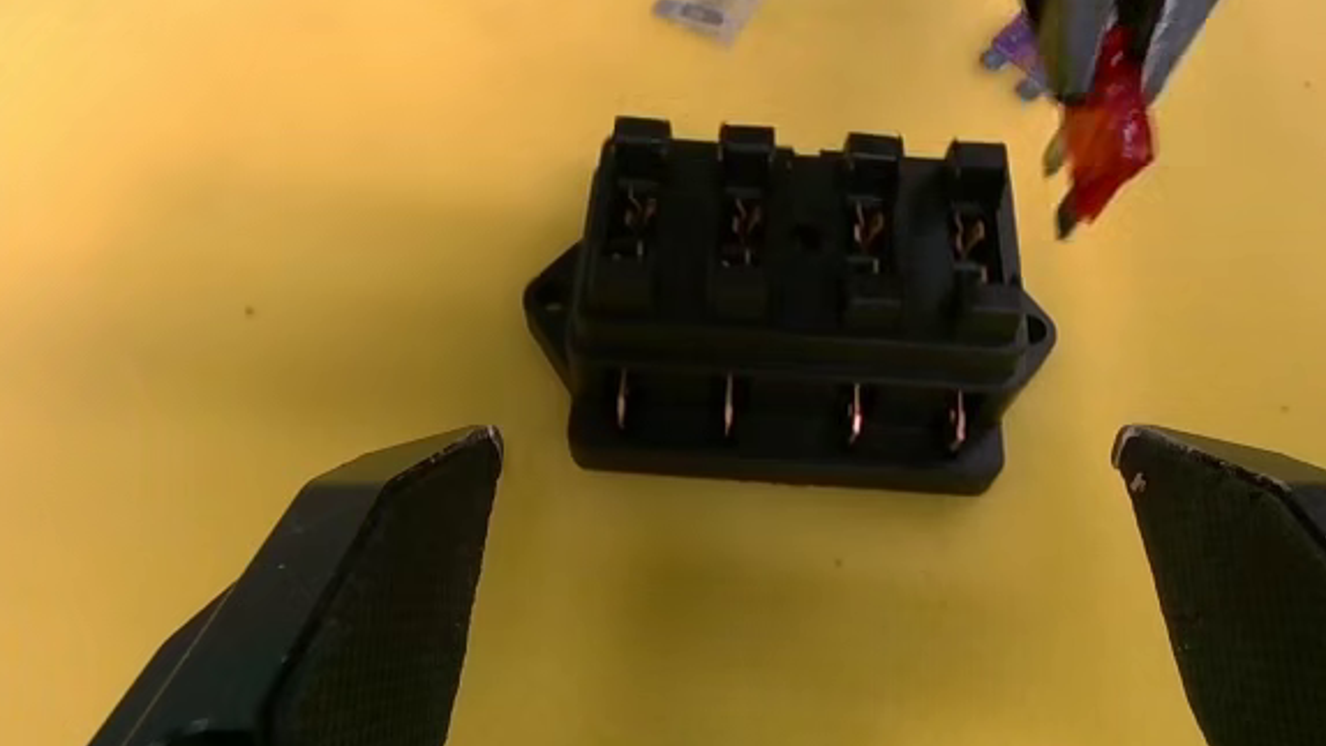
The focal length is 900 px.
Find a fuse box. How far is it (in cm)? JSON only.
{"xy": [788, 306], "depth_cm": 12.4}
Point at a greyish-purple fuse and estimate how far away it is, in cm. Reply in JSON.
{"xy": [712, 1], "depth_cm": 18.5}
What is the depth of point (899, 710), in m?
0.12
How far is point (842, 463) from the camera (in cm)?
13.2
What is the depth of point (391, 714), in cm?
7.1
